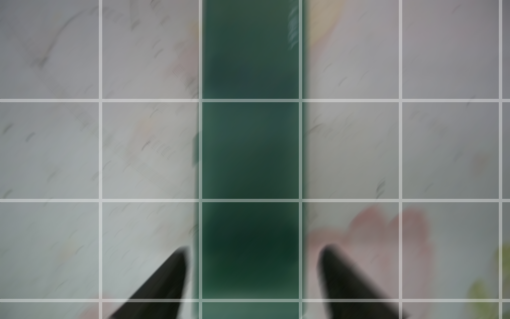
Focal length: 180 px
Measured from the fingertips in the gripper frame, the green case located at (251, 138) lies 0.2cm left, 4.7cm up and 4.3cm forward.
